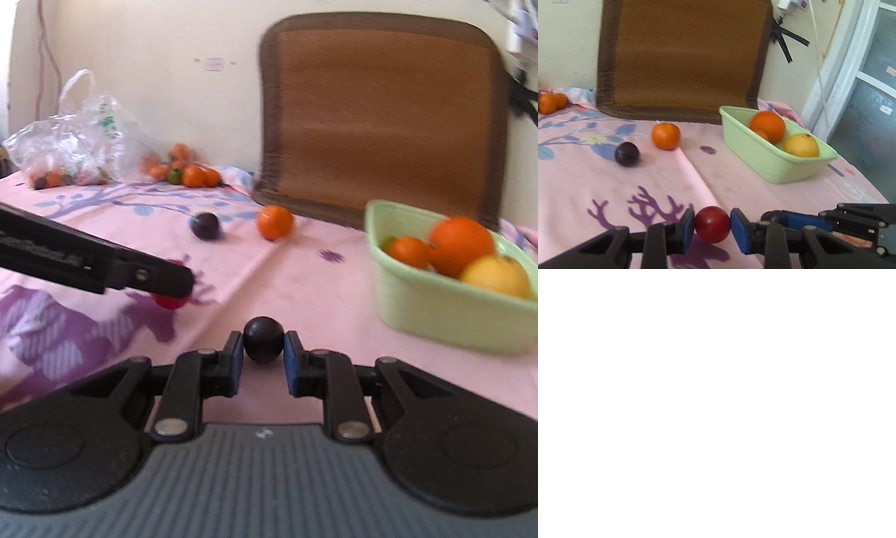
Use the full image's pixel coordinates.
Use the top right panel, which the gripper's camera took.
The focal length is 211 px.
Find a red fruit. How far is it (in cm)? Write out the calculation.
Position in the image: (712, 224)
Edge pixels: (712, 205), (712, 243)
Size in pixels = 243 - 205 = 38 px
Real size ~ 2.7 cm
Distance = focal length * real size / size in pixels = 211 * 2.7 / 38 = 15.0 cm
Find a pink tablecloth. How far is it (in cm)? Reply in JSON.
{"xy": [555, 196], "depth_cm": 15.1}
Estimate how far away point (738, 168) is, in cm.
28.9
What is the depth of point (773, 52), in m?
0.497
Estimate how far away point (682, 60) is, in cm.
39.9
